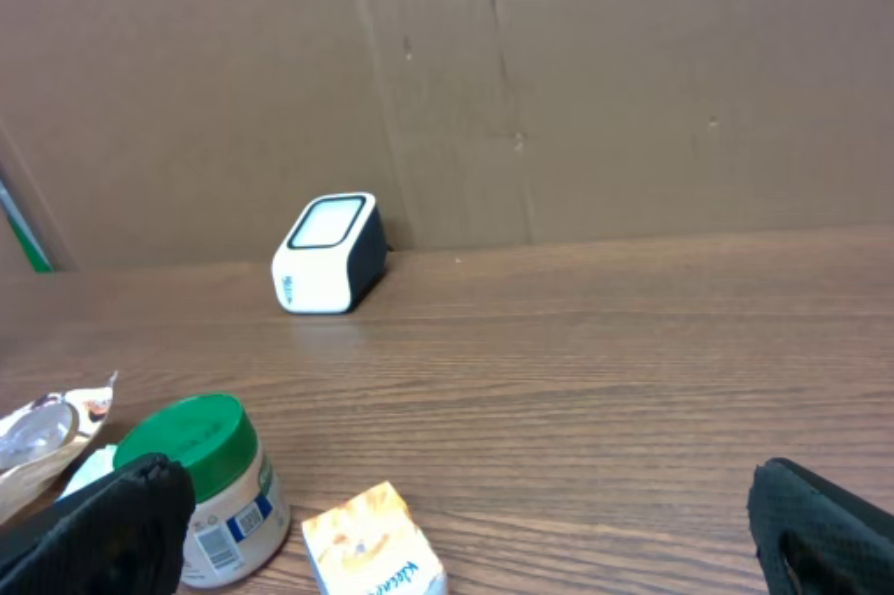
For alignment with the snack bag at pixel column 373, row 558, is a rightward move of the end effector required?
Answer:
No
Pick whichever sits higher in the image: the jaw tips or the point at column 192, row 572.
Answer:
The jaw tips
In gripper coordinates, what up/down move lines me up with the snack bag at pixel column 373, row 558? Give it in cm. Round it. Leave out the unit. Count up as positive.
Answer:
-17
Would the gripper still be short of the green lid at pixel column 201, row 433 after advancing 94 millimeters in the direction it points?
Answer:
Yes
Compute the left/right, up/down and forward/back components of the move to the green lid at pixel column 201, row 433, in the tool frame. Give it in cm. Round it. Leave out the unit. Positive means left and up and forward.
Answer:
(15, -13, 16)
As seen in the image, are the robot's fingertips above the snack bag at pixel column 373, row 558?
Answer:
Yes
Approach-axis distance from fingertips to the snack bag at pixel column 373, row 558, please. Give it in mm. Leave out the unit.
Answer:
120
